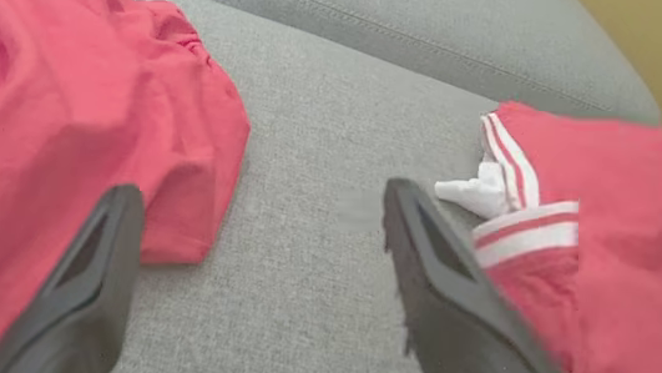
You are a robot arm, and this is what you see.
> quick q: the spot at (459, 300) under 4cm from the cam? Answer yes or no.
No.
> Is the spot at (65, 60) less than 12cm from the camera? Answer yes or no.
No.
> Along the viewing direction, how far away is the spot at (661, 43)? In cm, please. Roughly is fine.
Around 84cm.
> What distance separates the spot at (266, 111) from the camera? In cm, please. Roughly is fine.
Around 31cm.
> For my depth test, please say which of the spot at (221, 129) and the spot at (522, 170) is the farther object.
The spot at (522, 170).
